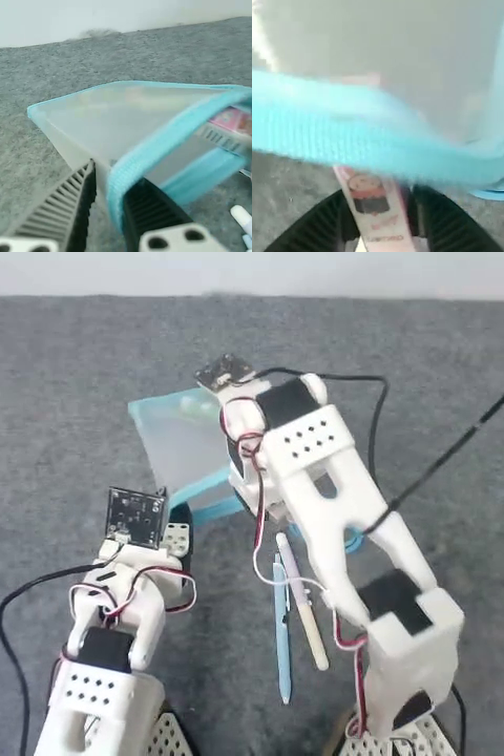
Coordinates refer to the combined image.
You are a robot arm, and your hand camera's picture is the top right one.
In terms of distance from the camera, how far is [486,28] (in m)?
0.188

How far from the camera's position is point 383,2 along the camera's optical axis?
7.41 inches

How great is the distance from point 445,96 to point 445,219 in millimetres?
103

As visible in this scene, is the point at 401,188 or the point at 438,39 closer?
the point at 401,188

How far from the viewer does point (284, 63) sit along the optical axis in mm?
204

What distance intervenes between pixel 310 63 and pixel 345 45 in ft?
0.072

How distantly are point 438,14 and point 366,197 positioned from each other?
115 millimetres

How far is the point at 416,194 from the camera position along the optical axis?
127 millimetres

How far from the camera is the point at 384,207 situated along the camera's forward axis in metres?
0.118

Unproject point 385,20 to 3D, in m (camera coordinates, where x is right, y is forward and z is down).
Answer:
(0.004, 0.191, -0.056)

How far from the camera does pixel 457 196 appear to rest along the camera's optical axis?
22.4cm

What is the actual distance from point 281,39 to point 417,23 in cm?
7.4

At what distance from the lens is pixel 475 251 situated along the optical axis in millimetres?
93

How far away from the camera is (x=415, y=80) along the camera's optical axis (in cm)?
19.9

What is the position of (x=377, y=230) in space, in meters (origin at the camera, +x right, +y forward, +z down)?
(0.000, 0.122, 0.036)

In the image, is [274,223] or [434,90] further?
[274,223]

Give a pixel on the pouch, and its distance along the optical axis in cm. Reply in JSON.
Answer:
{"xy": [389, 48], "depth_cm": 19.5}

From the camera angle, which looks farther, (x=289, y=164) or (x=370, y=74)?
(x=289, y=164)
